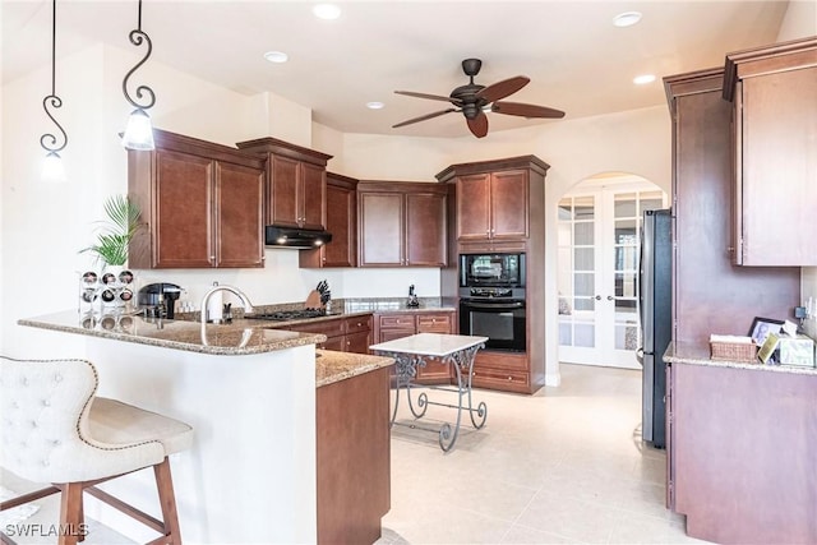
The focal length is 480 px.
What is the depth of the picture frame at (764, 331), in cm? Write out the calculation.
Endpoints: (748, 331), (781, 331)
True size ≈ 17.9 cm
Apparent size = 781 − 748 = 33 px
Depth = focal length × true size ÷ apparent size = 480 × 17.9 ÷ 33 = 260.4 cm
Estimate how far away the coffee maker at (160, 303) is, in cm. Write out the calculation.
Endpoints: (138, 295), (180, 295)
True size ≈ 32.6 cm
Apparent size = 180 − 138 = 42 px
Depth = focal length × true size ÷ apparent size = 480 × 32.6 ÷ 42 = 372.6 cm
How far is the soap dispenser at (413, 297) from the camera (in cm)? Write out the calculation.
Endpoints: (413, 283), (412, 308)
True size ≈ 29.4 cm
Apparent size = √((413 − 412)² + (308 − 283)²) = 25 px
Depth = focal length × true size ÷ apparent size = 480 × 29.4 ÷ 25 = 564.5 cm
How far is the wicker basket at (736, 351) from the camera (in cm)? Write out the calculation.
Endpoints: (709, 351), (757, 353)
True size ≈ 23.6 cm
Apparent size = √((757 − 709)² + (353 − 351)²) = 48 px
Depth = focal length × true size ÷ apparent size = 480 × 23.6 ÷ 48 = 236.0 cm
